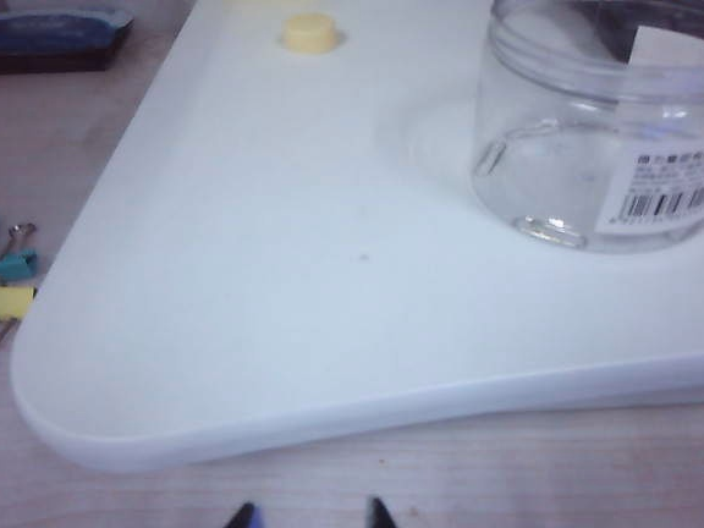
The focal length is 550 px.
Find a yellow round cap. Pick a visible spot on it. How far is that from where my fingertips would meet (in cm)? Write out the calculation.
Where the fingertips would meet: pixel (315, 517), depth ~ 9.5 cm
Yellow round cap: pixel (308, 33), depth ~ 33.4 cm
Ahead = object depth - fingertip depth = 33.4 - 9.5 = 23.9 cm
Right of the fingertips ~ -2.7 cm
Down from the fingertips ~ -19.4 cm
Straight-line distance = sqrt(ahead**2 + right**2 + down**2) = sqrt(23.9**2 + (-2.7)**2 + (-19.4)**2) = 30.9 cm
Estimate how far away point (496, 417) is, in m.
0.220
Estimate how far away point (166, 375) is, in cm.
17.3
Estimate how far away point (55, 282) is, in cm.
20.4
